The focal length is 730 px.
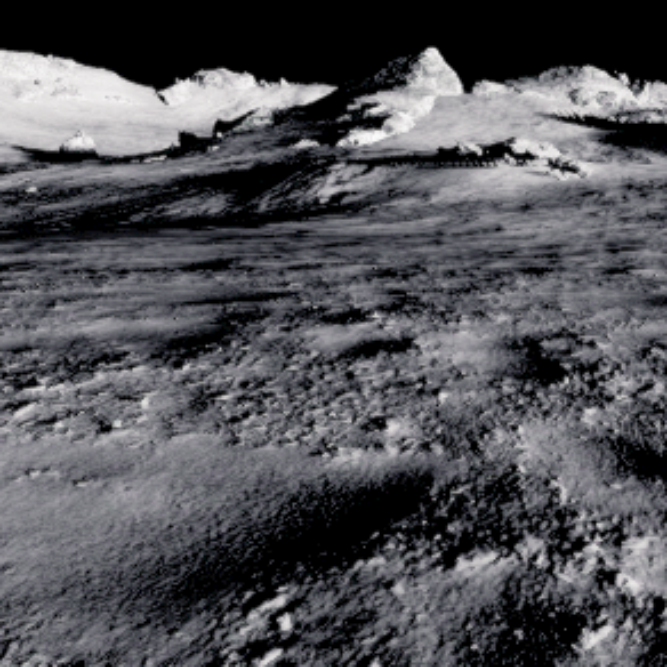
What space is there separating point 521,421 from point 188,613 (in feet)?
6.42

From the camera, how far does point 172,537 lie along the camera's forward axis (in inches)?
92.7

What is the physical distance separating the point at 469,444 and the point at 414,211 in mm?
21586

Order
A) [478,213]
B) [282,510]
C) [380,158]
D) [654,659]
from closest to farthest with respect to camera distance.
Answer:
1. [654,659]
2. [282,510]
3. [478,213]
4. [380,158]

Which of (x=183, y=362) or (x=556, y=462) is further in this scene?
(x=183, y=362)

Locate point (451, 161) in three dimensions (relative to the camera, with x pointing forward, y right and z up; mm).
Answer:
(34647, 5816, 8550)

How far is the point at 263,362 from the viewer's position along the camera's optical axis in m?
4.31

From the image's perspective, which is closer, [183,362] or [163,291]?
[183,362]

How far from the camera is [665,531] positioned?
8.10 feet

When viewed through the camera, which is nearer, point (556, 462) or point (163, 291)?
point (556, 462)

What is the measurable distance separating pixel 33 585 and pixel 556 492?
1.73 metres

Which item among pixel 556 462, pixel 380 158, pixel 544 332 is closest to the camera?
pixel 556 462

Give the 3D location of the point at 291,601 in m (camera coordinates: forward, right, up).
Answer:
(2.05, -0.10, -0.68)

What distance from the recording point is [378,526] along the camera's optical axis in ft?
8.05

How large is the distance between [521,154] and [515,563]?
1403 inches

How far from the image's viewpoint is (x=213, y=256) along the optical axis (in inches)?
378

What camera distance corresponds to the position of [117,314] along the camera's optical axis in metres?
5.46

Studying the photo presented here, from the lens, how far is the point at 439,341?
4.97 meters

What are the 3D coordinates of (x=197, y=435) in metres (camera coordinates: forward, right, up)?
(3.17, -0.55, -0.40)

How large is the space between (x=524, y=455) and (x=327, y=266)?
616 centimetres

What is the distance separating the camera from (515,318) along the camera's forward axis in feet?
19.1

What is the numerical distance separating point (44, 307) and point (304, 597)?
4.20 metres

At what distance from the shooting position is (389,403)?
367cm
